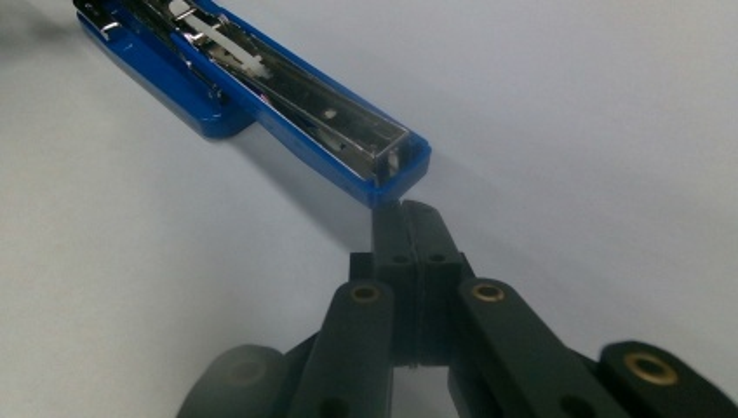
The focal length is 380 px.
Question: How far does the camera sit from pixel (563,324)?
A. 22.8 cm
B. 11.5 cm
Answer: B

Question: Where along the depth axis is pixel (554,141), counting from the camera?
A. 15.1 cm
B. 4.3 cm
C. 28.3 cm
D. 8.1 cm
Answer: A

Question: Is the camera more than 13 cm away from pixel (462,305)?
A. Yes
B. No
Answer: B

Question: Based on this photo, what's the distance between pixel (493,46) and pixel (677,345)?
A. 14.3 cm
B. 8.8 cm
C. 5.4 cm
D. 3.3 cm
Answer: A

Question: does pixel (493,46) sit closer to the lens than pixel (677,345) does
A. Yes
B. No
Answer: B

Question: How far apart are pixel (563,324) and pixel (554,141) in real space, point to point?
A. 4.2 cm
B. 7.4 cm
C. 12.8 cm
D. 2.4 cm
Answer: B

